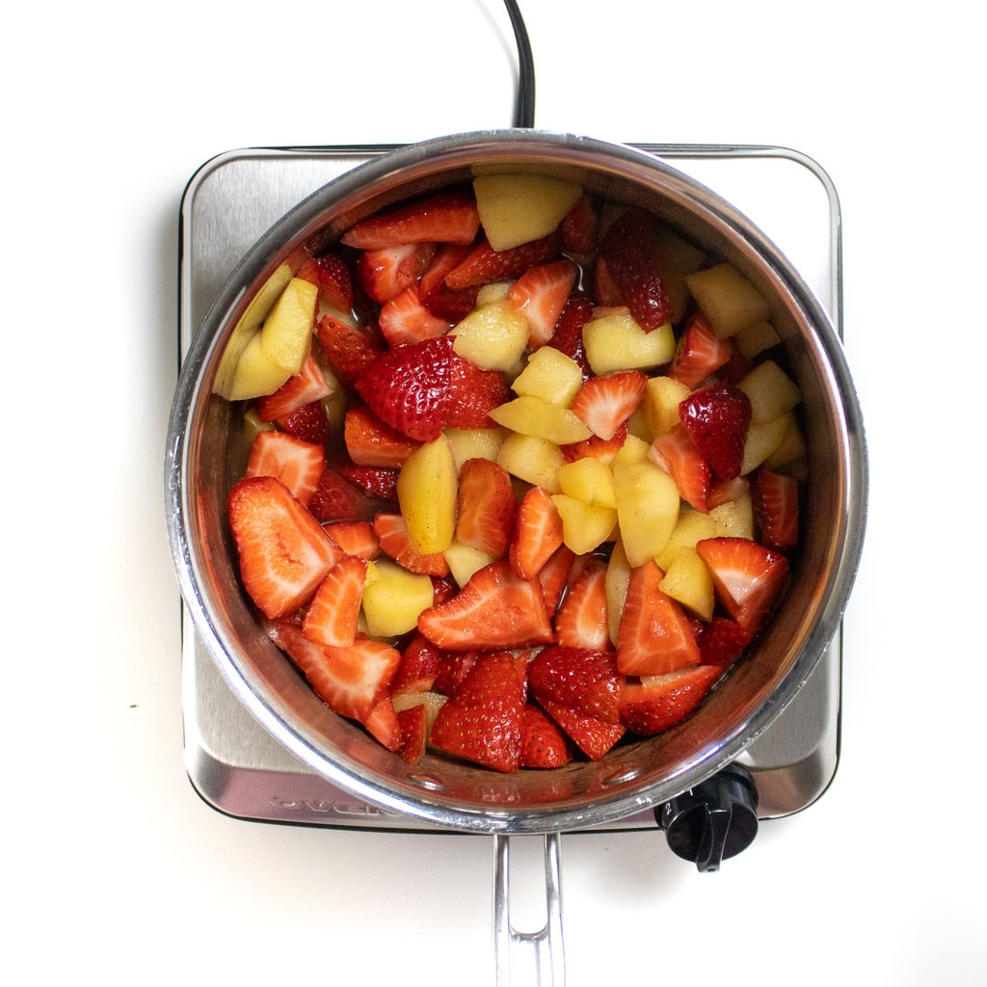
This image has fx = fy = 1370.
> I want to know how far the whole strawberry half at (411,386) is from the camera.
414mm
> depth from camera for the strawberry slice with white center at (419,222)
411mm
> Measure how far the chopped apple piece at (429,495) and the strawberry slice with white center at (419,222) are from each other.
84mm
